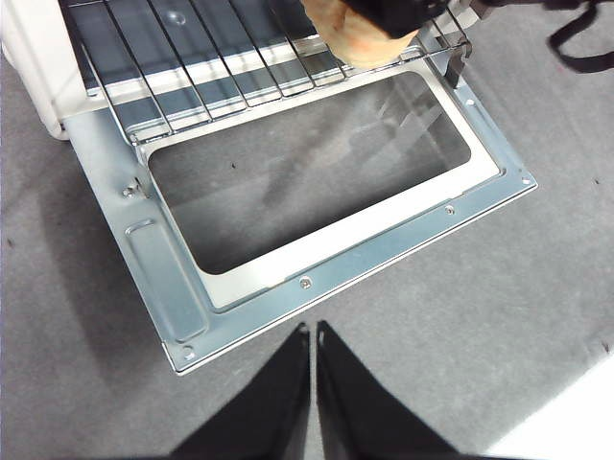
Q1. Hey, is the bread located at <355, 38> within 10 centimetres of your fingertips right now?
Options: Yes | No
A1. No

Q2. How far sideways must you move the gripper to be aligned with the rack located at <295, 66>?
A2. left 1.4 centimetres

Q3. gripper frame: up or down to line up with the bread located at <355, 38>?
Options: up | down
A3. up

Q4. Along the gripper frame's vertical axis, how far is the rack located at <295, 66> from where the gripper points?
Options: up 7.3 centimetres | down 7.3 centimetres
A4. up 7.3 centimetres

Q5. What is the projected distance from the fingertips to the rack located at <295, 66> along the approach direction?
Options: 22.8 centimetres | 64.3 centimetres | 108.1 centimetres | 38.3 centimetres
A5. 22.8 centimetres

